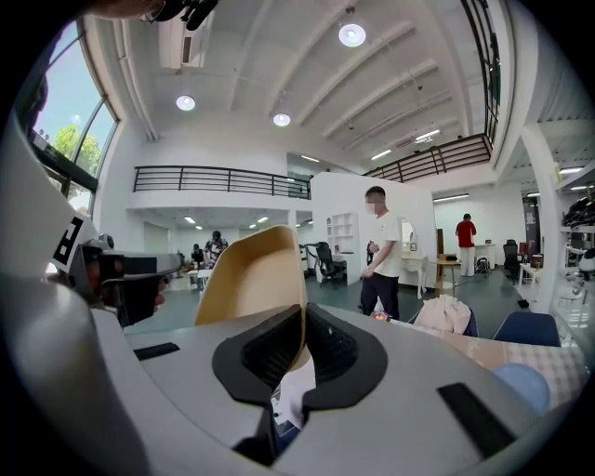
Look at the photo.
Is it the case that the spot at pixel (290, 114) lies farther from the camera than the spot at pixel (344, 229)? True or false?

true

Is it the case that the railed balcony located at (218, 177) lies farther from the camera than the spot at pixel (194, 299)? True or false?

true

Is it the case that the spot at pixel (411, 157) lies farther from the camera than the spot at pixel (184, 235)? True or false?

false

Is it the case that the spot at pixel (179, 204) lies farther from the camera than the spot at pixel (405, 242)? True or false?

true

